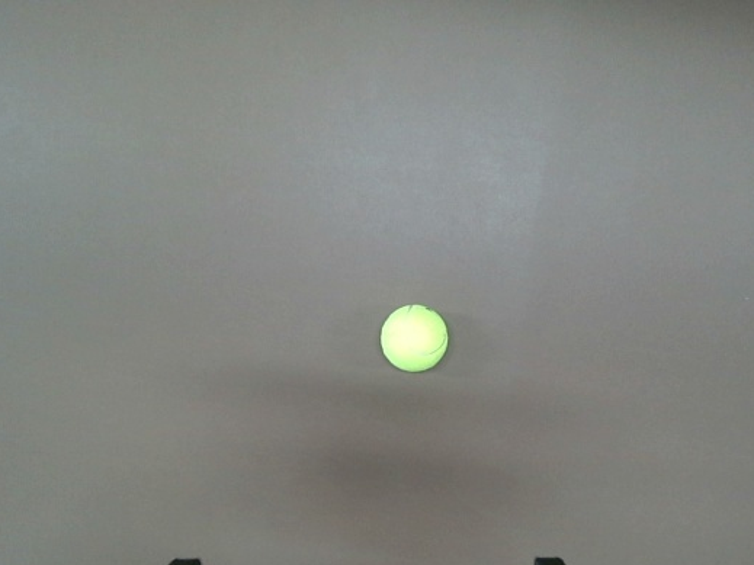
I need the width of the tennis ball.
6.4 cm

